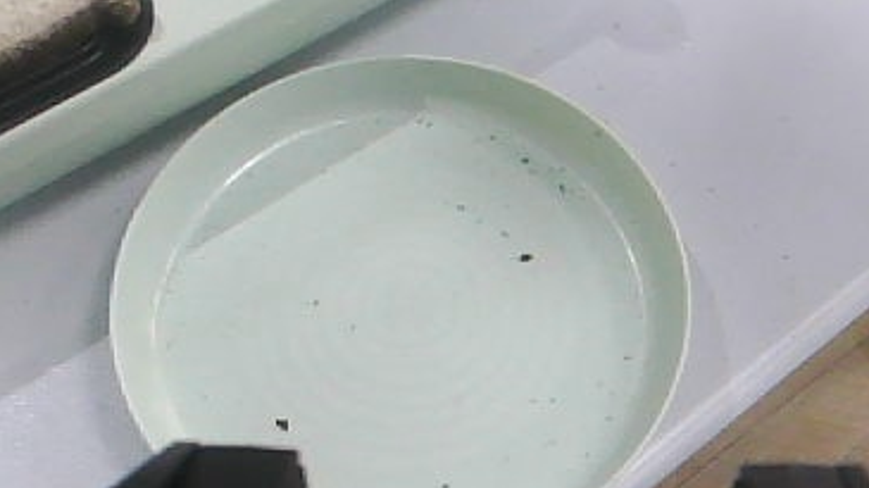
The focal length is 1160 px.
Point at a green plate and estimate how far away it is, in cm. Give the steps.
Pixel: (403, 272)
Opposite edges: (179, 152), (630, 455)
Size in pixels = √((630 − 179)² + (455 − 152)²) = 543 px
Physical size ≈ 18.1 cm
Depth = focal length × physical size ÷ size in pixels = 1160 × 18.1 ÷ 543 = 38.7 cm
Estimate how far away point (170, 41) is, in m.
0.371
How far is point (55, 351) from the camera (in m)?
0.381
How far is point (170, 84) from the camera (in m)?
0.379
